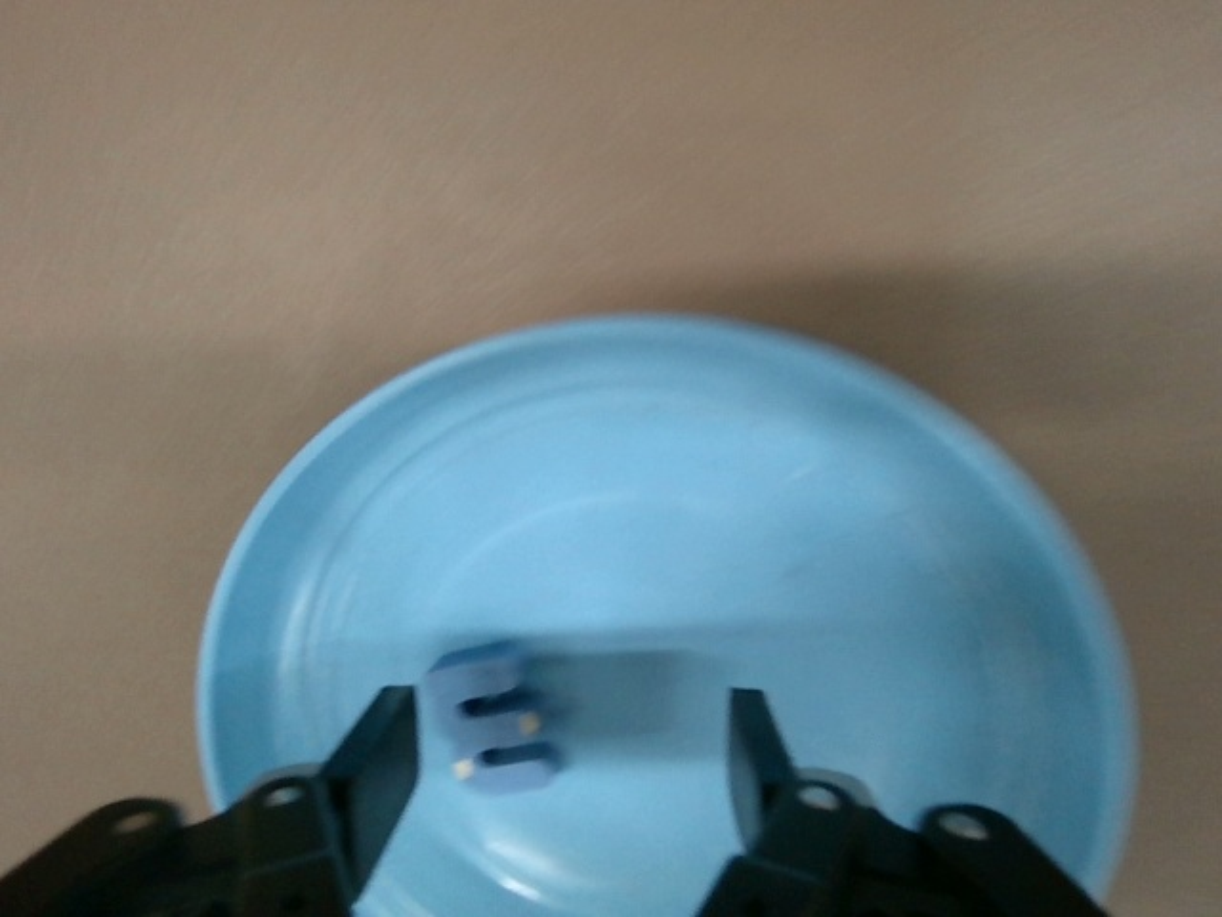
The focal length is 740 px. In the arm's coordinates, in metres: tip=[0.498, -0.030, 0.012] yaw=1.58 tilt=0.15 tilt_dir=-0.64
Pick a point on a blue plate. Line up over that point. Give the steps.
Blue plate: at (694, 507)
Spot straight below the gripper: (581, 707)
Error right in the picture ≈ 0.027 m
Error up in the picture ≈ 0.051 m
Picture right, in the arm's axes = (cos(yaw), sin(yaw)) = (cos(1.58), sin(1.58)) = (-0.009, 1.000)
Picture up, in the arm's axes = (-sin(yaw), cos(yaw)) = (-1.000, -0.009)
Move = error right × picture right + error up × picture up = 0.027 × (-0.009, 1.000) + 0.051 × (-1.000, -0.009) = (-0.051, 0.027) m
New position = tip + move = (0.498, -0.030) + (-0.051, 0.027) = (0.447, -0.003) m
Length of the move = √((-0.051)² + 0.027²) = 0.058 m
Lined up before moving (within 0.02 m)? 0.058 ≥ 0.02, so no
